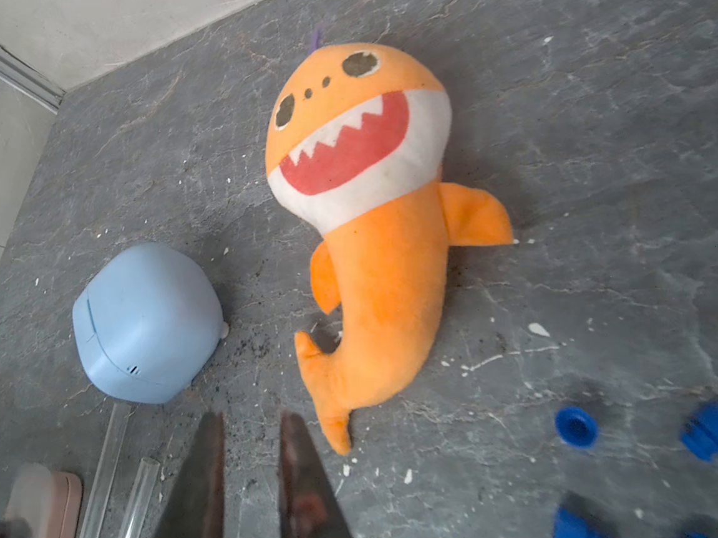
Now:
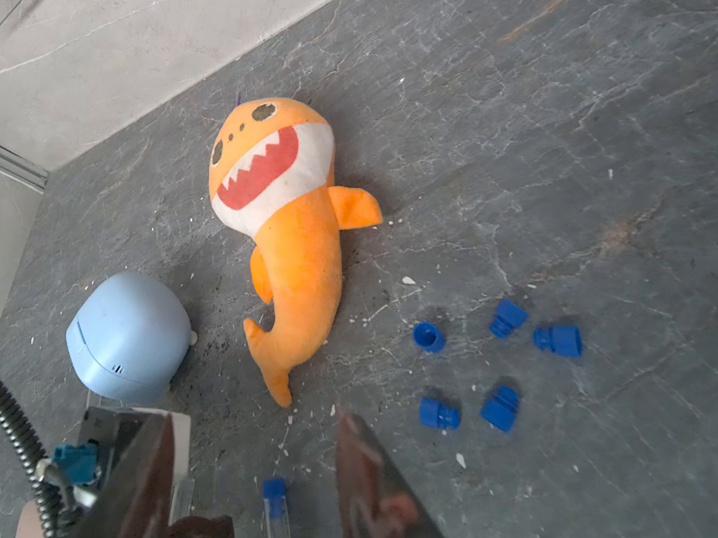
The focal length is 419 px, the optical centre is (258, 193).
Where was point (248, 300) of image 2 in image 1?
[298, 299]
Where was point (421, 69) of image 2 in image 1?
[581, 27]
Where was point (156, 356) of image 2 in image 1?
[180, 356]
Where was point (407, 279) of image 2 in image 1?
[536, 327]
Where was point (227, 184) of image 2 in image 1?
[296, 158]
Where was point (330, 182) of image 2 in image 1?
[440, 175]
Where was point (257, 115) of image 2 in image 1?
[350, 67]
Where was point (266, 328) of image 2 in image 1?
[324, 348]
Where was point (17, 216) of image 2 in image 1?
[27, 136]
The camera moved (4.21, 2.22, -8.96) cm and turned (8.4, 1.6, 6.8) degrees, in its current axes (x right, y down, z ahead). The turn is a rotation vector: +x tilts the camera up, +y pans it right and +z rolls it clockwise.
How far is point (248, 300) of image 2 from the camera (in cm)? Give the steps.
Same point in image 1: (298, 299)
Lens distortion: small
Corrected for the turn = (298, 299) rotated by (-8.4, -1.6, -6.8) degrees = (304, 362)
Parallax in y = 362 - 300 = 62 px
Pixels from centre = 362 - 193 = 169 px
Depth = (focal length * move down - pixels from centre * move ahead) / parallax = (419 * 2.22 - 169 * (-8.96)) / 62 = (930.18 - (-1514.24)) / 62 = 2444.42 / 62 = 39.4 cm
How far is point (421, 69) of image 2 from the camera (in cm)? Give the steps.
Same point in image 1: (581, 27)
Lens distortion: small, but non-square pixels can throw off triangulation
Depth ~ 37.7 cm
